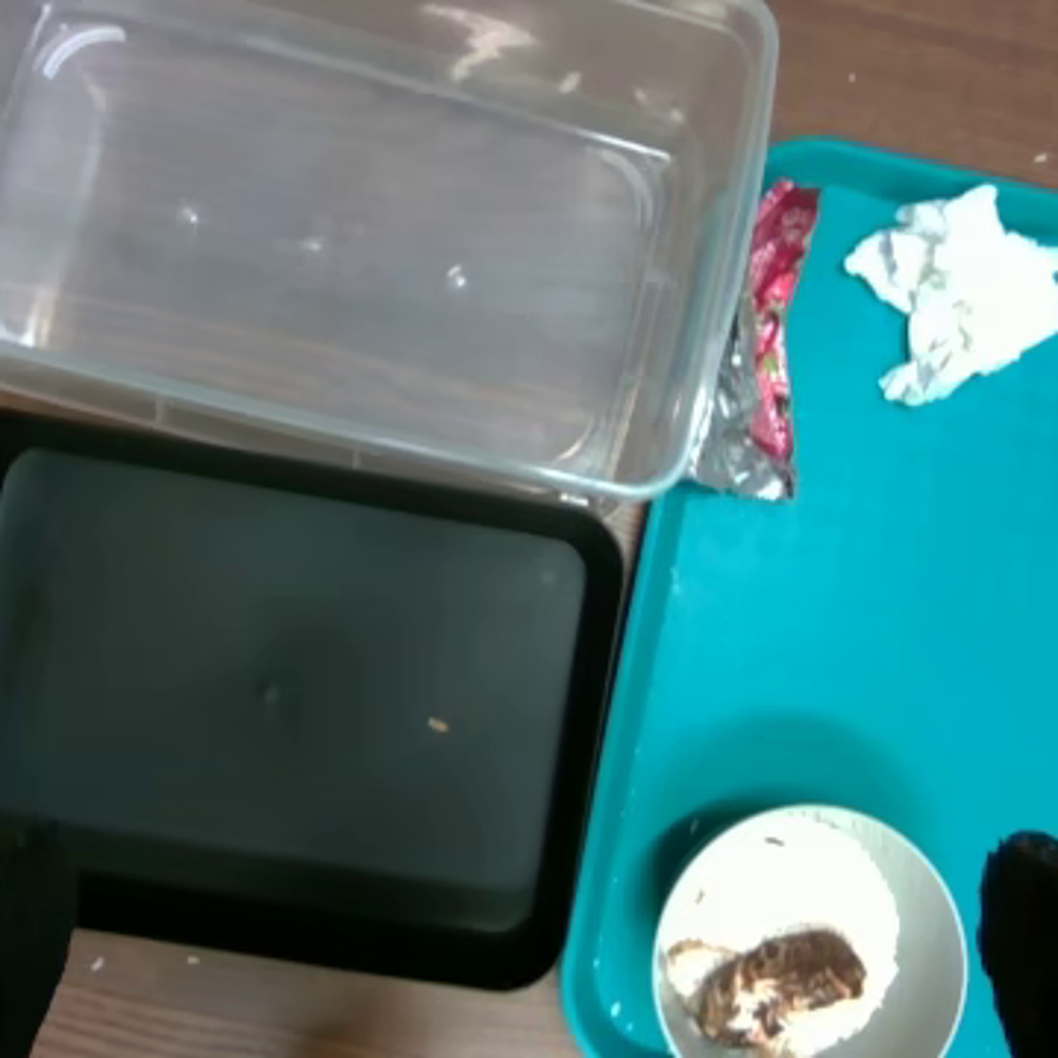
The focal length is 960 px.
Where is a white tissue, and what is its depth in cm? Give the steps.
Location: (962, 274)
Edges: (952, 201), (1001, 365)
Span in the image = sqrt((1001 - 952)**2 + (365 - 201)**2) = 171 px
Physical span ~ 7.3 cm
Depth = focal length * physical span / span in the image = 960 * 7.3 / 171 = 41.0 cm
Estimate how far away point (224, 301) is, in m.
0.408
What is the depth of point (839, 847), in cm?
39.2
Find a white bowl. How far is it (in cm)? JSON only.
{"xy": [747, 897], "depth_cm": 39.0}
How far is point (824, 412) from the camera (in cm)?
42.2
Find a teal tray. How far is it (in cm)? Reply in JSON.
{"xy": [983, 648], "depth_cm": 41.9}
